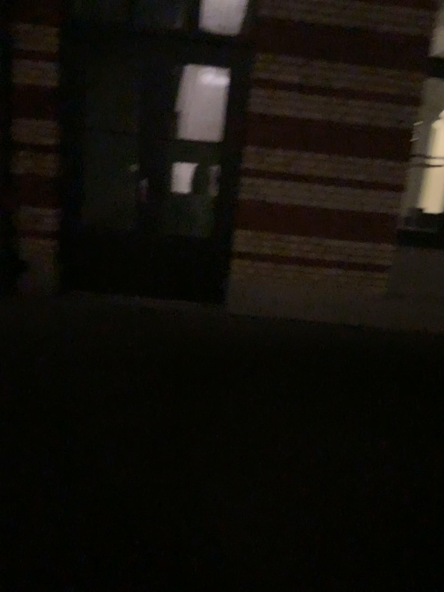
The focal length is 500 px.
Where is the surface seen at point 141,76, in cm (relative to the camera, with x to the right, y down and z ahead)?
(-74, -196, 456)

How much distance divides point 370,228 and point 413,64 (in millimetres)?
1480

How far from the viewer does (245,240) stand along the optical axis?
4742 mm

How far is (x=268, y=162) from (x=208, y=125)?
2.28 feet

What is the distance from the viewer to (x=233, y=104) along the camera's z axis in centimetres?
462

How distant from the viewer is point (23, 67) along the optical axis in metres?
4.28

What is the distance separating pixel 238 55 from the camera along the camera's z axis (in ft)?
14.7

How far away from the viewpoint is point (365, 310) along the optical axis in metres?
4.92

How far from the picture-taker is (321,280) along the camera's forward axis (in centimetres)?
485

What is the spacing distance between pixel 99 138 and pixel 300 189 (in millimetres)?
1957

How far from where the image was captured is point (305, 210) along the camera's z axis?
4.68 meters

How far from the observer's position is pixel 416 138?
4.55m

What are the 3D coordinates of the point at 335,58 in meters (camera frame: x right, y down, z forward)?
(1.00, -2.03, 4.35)

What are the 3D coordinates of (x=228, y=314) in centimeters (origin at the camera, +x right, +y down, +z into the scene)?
(8, 24, 484)

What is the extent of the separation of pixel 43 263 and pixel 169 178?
145cm

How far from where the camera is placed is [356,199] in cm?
466
